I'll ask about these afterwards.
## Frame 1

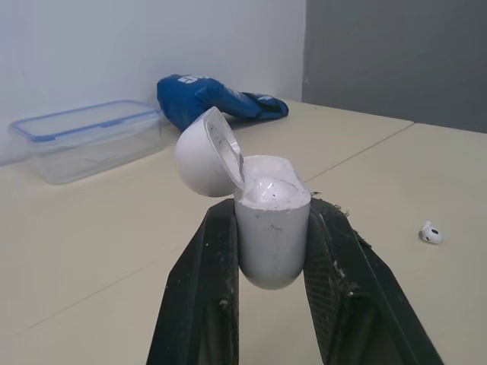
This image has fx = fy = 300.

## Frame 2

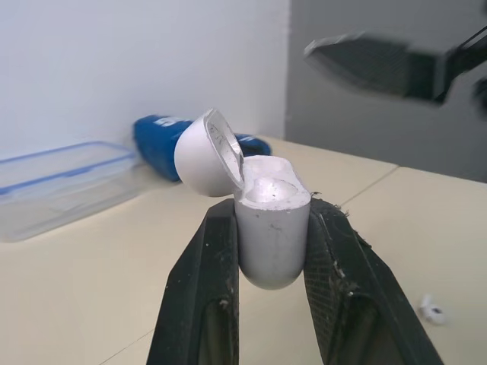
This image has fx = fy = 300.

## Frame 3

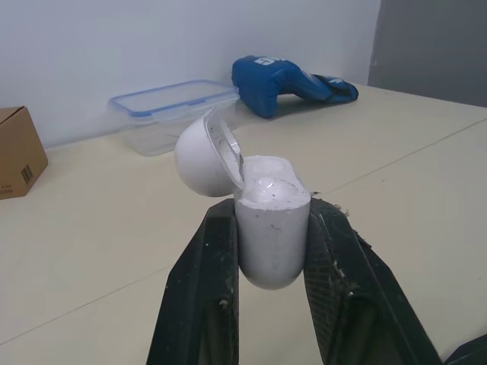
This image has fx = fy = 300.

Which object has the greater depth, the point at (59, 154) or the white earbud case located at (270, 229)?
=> The point at (59, 154).
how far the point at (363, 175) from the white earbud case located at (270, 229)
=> Close to 33.7cm.
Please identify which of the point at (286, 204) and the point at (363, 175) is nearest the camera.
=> It's the point at (286, 204).
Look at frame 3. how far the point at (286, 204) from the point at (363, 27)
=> My estimate is 95.4cm.
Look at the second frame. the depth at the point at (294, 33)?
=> It's about 83.0cm away.
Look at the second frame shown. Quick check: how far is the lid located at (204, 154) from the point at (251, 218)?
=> Around 2.0cm, point to point.
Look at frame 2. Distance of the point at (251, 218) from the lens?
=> Roughly 7.5cm.
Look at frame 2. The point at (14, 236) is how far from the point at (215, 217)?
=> Close to 43.4cm.
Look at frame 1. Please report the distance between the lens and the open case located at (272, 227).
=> Approximately 7.4cm.
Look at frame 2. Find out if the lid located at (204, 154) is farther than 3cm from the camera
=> Yes.
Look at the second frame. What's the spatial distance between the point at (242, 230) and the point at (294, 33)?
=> That's roughly 88.6cm.
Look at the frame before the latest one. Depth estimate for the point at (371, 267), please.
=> Somewhere near 6.3cm.
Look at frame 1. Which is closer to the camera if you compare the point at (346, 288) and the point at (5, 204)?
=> Should be the point at (346, 288).
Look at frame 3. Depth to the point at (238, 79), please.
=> Roughly 61.4cm.
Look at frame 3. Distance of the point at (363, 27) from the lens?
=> 83.5cm or so.
